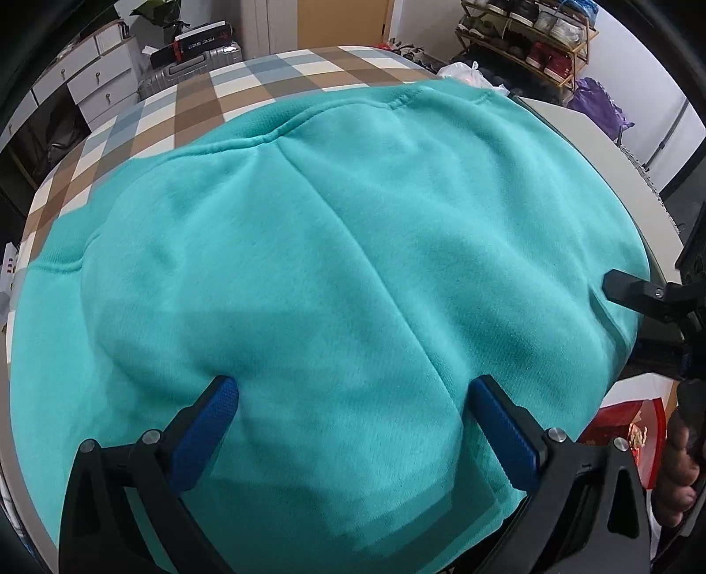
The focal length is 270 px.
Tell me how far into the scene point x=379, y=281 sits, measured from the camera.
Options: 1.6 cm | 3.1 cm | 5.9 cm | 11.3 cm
11.3 cm

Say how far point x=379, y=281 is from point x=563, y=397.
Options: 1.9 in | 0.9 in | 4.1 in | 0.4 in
4.1 in

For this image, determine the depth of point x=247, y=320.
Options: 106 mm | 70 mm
106 mm

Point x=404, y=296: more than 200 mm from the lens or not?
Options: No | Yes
No

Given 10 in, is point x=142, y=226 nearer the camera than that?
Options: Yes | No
Yes

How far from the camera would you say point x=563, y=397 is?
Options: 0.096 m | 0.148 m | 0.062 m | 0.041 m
0.096 m

